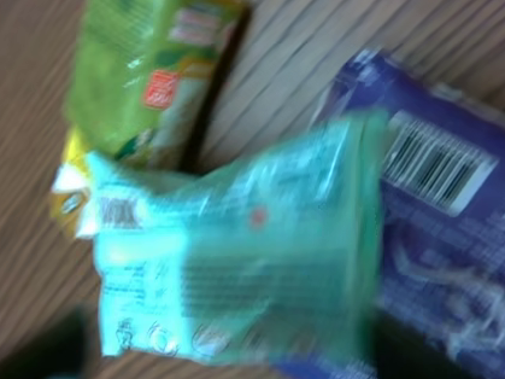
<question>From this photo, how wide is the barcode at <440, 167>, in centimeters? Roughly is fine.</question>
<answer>Roughly 3 centimeters.</answer>
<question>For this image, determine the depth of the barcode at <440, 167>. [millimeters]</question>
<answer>Roughly 121 millimeters.</answer>
